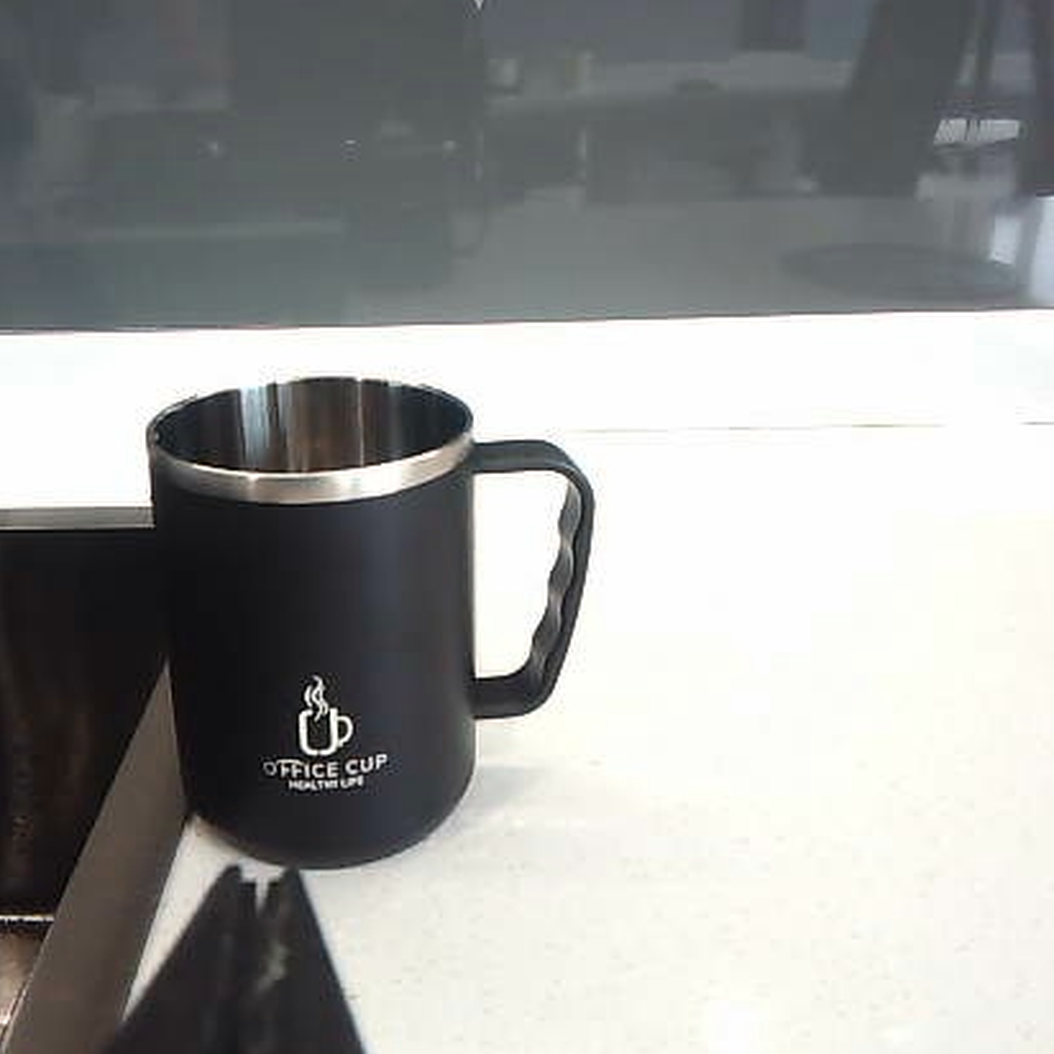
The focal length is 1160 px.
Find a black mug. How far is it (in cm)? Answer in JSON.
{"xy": [313, 500], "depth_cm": 26.0}
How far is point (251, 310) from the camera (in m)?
0.629
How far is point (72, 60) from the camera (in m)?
0.587
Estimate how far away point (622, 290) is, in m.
0.617
